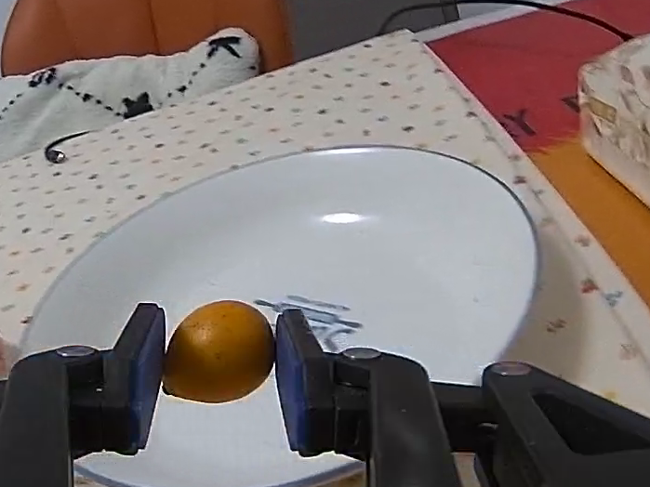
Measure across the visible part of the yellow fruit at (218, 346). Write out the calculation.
Actual size ≈ 1.9 cm
Endpoints: (218, 302), (218, 402)
Size in pixels = 402 - 302 = 100 px
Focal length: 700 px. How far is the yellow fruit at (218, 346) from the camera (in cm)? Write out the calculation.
Distance from the camera = focal length × actual size / size in pixels = 700 × 1.9 / 100 = 13.3 cm
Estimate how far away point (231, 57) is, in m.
0.891
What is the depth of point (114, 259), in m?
0.330
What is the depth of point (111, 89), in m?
0.958
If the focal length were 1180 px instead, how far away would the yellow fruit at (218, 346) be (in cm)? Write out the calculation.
Distance from the camera = focal length × actual size / size in pixels = 1180 × 1.9 / 100 = 22.4 cm
